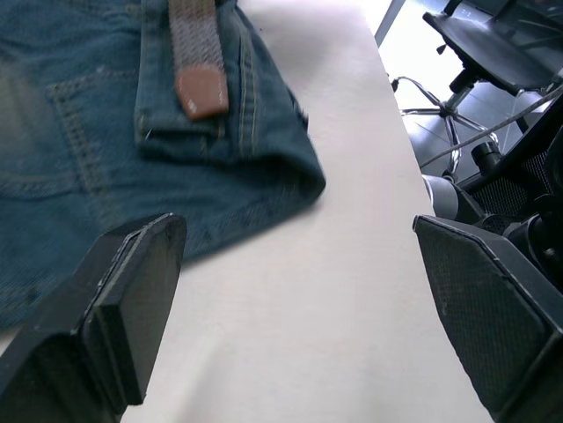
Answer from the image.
How much more remote from the camera is pixel (376, 54) than pixel (541, 220) (centimeters)? Round it. Don't use digits.
Eight centimetres
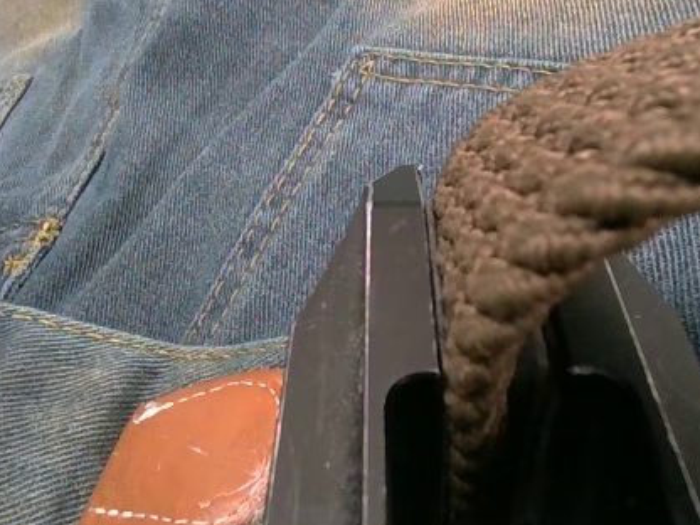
How much more remote from the camera is pixel (150, 152) than pixel (456, 468) (centimeters)? Round it. Don't use digits.
Twelve centimetres
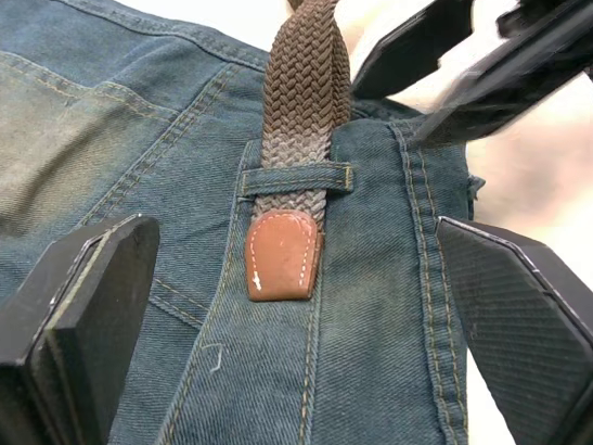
How much more remote from the camera is pixel (145, 59) than pixel (425, 282) (centimeters)? Round it. Don't use digits.
Eleven centimetres
